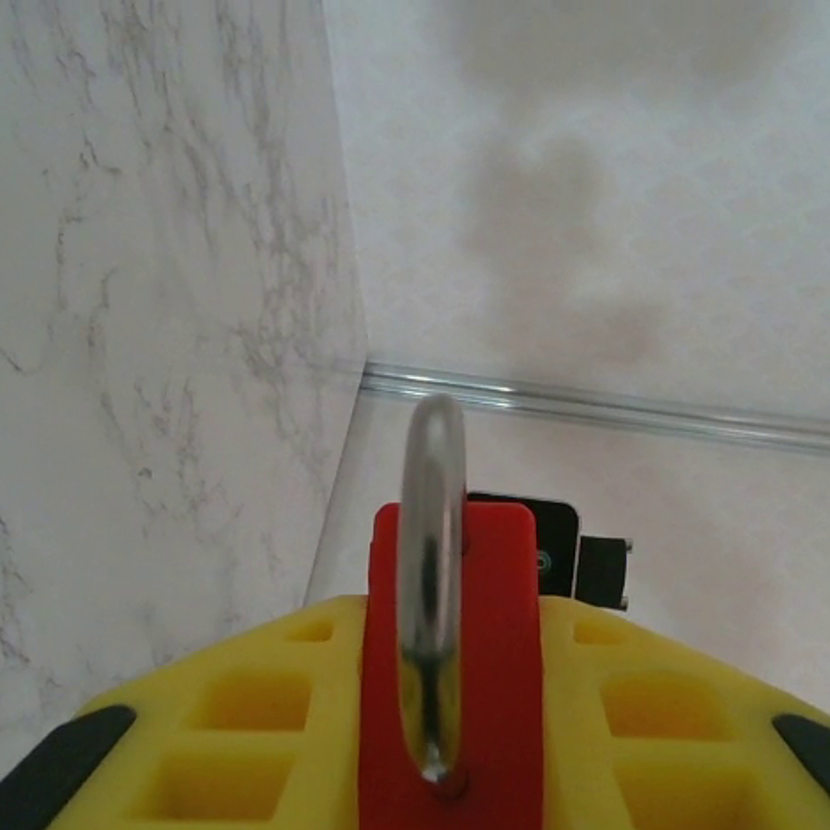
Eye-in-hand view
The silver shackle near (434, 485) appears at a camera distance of 3 in.
